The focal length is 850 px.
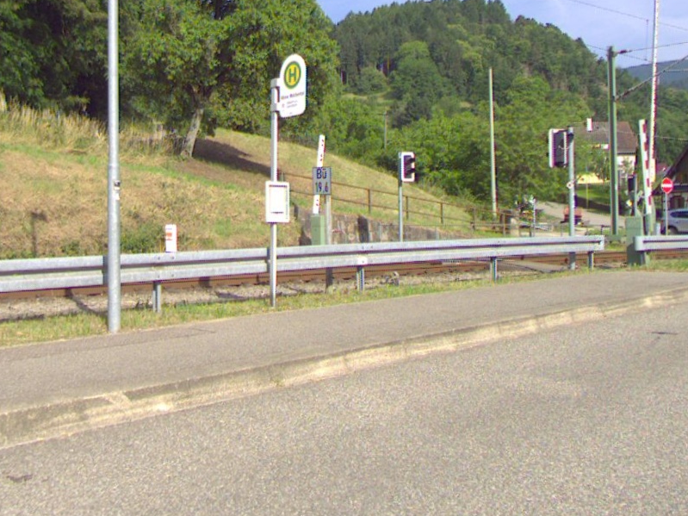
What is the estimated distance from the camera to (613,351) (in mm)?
9528

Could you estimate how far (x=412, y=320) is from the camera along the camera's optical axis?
10.0m

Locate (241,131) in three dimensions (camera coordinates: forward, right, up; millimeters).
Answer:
(52614, -6274, 7519)

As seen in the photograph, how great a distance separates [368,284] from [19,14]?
67.4 feet

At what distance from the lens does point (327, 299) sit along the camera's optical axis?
12.2 m

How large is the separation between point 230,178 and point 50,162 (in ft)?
33.0

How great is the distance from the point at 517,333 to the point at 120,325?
4610 mm

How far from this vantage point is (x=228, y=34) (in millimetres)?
28496

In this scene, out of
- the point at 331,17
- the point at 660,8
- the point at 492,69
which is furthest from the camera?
the point at 492,69

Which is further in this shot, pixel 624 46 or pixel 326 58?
pixel 624 46

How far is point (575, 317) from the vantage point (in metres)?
12.0

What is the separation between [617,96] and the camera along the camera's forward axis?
117 ft

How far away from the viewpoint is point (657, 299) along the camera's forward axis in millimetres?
14436

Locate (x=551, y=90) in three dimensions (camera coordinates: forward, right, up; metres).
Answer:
(81.80, 17.85, 14.45)

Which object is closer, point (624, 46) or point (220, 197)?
point (220, 197)

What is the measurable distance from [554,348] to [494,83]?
39128 mm

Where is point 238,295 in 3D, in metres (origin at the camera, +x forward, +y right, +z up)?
(12.58, -1.55, -0.53)

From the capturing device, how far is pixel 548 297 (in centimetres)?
1289

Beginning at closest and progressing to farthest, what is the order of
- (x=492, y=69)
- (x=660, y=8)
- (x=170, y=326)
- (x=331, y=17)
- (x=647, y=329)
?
1. (x=170, y=326)
2. (x=647, y=329)
3. (x=331, y=17)
4. (x=660, y=8)
5. (x=492, y=69)

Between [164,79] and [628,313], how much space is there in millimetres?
21069

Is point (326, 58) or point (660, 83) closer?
point (326, 58)

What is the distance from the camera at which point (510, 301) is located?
12.2 meters

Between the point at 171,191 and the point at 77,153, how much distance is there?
2938 millimetres
